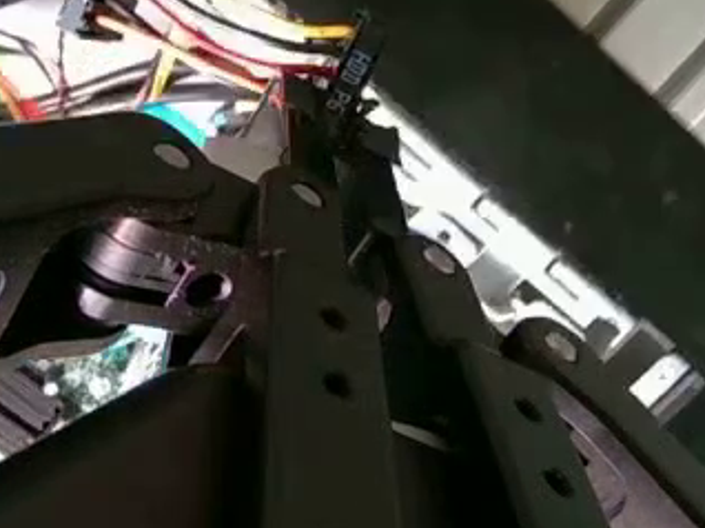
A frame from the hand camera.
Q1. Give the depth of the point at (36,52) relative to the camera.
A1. 314 millimetres

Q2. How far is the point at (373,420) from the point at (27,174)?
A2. 44 millimetres

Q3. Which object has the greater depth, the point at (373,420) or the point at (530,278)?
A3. The point at (530,278)

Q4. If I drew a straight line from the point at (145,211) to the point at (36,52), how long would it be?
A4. 243 millimetres

